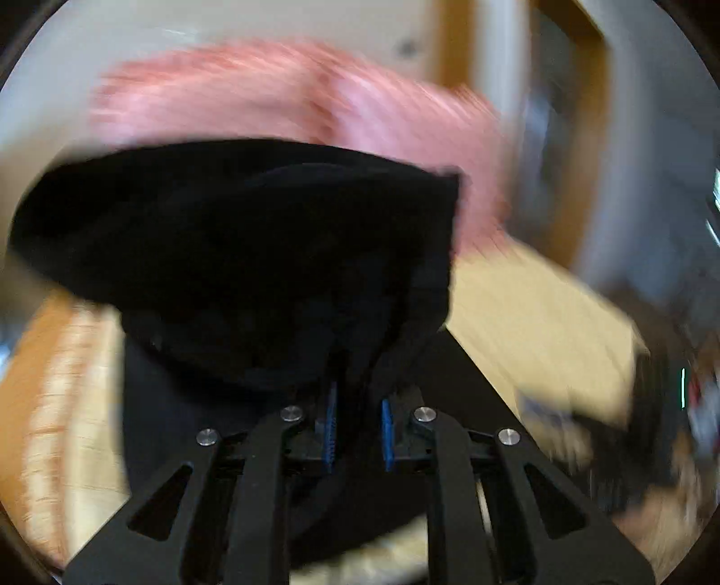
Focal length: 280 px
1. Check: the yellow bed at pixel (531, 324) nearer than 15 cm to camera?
Nope.
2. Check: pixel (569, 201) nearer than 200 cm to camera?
Yep.
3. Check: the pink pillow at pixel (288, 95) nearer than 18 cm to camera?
Nope.
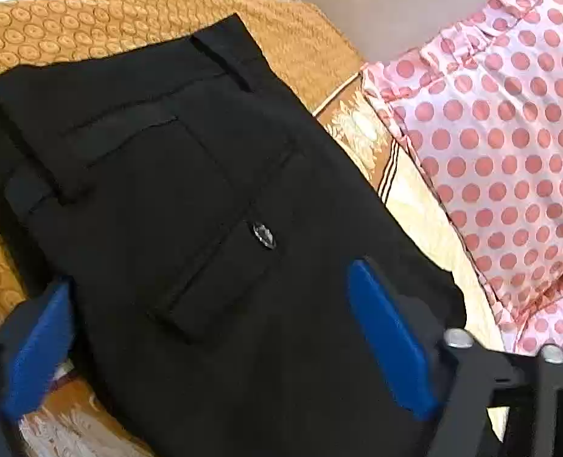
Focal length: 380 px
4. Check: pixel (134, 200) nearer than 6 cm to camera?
Nope.
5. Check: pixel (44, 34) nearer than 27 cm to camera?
Yep.
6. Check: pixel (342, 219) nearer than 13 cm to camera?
Nope.
